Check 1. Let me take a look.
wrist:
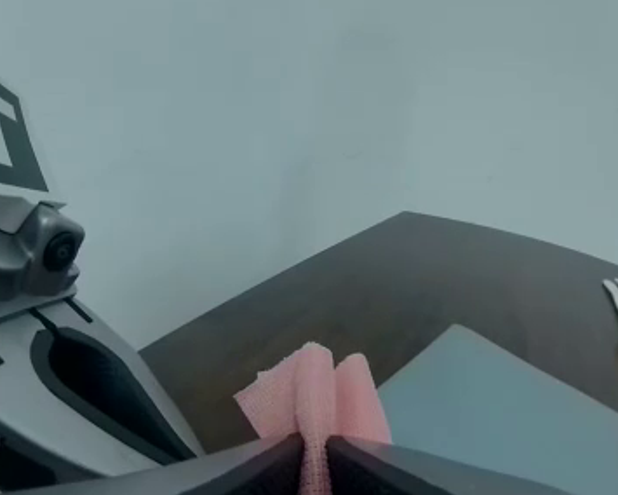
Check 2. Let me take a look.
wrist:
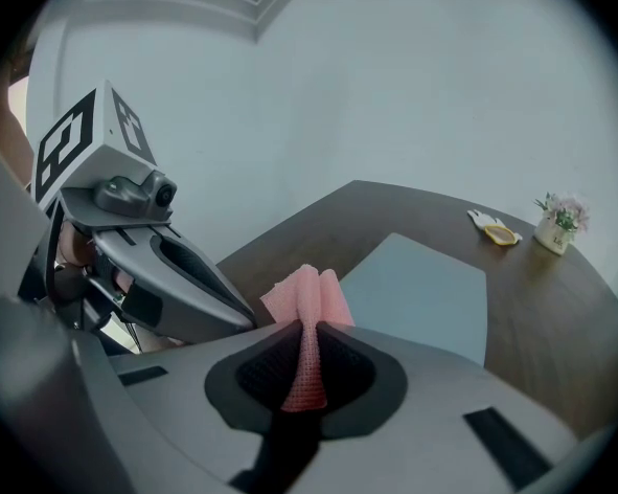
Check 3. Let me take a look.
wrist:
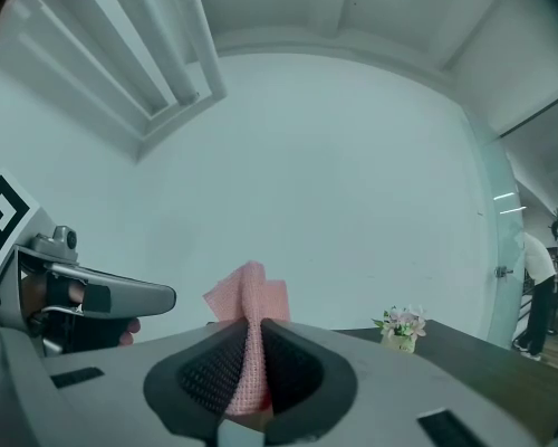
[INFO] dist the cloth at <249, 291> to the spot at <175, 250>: 82 centimeters
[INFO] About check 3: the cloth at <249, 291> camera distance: 12 centimeters
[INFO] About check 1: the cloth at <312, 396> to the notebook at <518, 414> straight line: 12 centimeters
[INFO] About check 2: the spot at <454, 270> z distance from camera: 16 centimeters
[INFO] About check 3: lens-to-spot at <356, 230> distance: 81 centimeters
